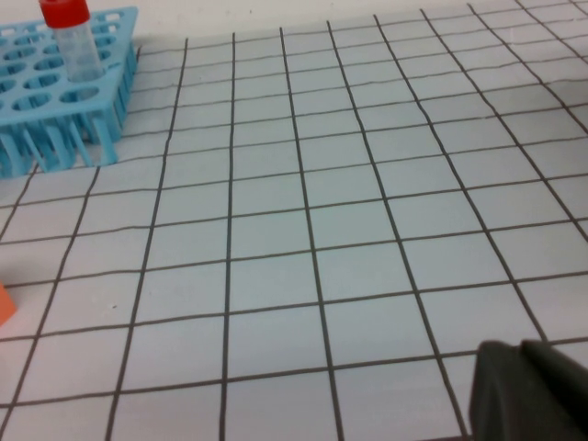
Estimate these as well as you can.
### What is the depth value of the spot at pixel (x=412, y=107)? Answer in centimetres.
41.8 cm.

### distance from camera to the spot at pixel (x=39, y=170)? Answer in centimetres.
39.4 cm.

### i need the depth for the spot at pixel (x=461, y=401)
Answer in centimetres.
23.3 cm.

### What's the camera-distance offset of the spot at pixel (x=378, y=220) beyond the spot at pixel (x=176, y=387)? Answer in centimetres.
7.4 cm.

### Depth to the spot at pixel (x=547, y=309), please. Answer in centimetres.
26.6 cm.

### Tell me the distance between the spot at pixel (x=412, y=107) and the spot at pixel (x=176, y=387). Answer in centimetres.
27.4 cm.

